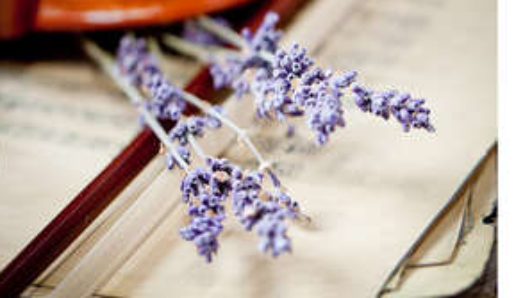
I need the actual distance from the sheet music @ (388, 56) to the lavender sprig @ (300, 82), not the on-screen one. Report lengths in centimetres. They're about 8.2 cm apart.
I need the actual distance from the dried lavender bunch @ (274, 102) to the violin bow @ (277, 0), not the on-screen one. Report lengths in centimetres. They're about 7.3 cm apart.
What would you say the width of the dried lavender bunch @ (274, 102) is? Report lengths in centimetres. Close to 6.7 cm.
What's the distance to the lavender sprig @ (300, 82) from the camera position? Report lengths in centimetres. Estimated at 36.5 cm.
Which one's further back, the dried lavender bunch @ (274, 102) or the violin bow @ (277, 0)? I think the violin bow.
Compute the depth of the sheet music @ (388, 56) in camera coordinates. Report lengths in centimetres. Somewhere near 44.2 cm.
